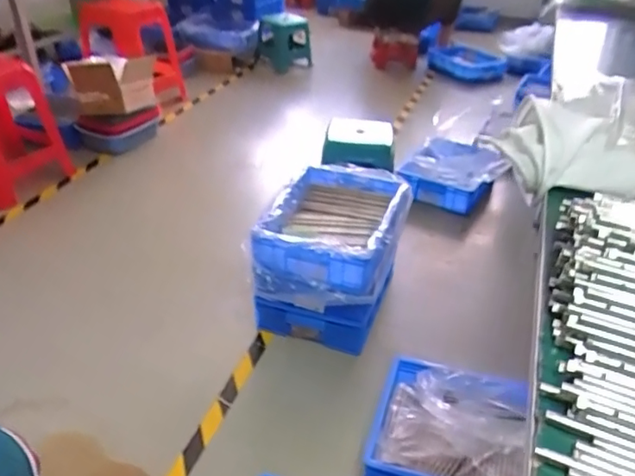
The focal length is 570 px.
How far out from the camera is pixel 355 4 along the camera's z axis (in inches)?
97.55

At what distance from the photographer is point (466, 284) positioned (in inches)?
70.29

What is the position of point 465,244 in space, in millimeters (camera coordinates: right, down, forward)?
(475, 21, 1801)

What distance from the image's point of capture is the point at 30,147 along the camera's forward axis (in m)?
1.885

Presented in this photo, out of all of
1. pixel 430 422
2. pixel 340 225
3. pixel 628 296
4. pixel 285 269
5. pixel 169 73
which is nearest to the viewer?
pixel 628 296

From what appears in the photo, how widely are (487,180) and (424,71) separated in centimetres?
85.8

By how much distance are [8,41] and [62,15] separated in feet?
0.881

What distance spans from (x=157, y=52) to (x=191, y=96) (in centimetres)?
21.3

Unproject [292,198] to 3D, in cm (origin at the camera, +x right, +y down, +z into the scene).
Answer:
(-6.4, -10.0, 145.1)

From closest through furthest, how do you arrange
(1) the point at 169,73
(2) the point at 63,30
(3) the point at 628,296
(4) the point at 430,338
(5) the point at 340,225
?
(3) the point at 628,296, (5) the point at 340,225, (4) the point at 430,338, (1) the point at 169,73, (2) the point at 63,30

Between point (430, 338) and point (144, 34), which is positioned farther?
point (144, 34)

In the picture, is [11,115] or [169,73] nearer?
[11,115]

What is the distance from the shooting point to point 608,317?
16.73 inches

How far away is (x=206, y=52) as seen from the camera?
232.1 centimetres

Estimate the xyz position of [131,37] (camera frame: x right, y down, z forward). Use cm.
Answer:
(-72.5, -78.3, 222.9)

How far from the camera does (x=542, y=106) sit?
2.274ft

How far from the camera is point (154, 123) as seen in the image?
2.015 meters

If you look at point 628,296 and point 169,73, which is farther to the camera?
point 169,73

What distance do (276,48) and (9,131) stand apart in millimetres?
1102

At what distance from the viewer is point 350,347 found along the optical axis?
4.721ft

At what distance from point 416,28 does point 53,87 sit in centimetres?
143.5

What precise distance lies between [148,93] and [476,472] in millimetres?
1557

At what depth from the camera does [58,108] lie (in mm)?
2033
